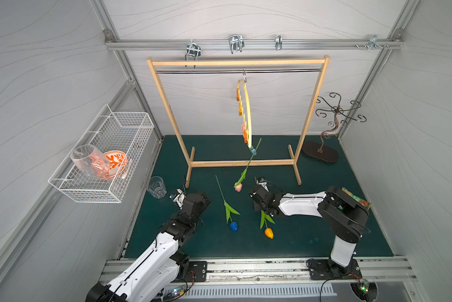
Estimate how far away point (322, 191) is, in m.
0.553
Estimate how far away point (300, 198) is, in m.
0.604
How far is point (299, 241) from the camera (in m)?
0.829
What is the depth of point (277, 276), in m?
0.743
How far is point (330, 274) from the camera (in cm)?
73.6
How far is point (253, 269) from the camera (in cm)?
76.8
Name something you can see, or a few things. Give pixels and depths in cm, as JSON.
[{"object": "blue tulip flower", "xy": [234, 226], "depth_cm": 83.9}, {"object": "white wire basket", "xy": [122, 138], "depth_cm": 78.9}, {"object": "brown metal mug tree", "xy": [311, 149], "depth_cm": 114.5}, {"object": "clear drinking glass", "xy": [157, 187], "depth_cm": 98.8}, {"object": "wooden clothes rack", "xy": [293, 162], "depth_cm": 108.1}, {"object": "aluminium base rail", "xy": [234, 272], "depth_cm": 76.2}]
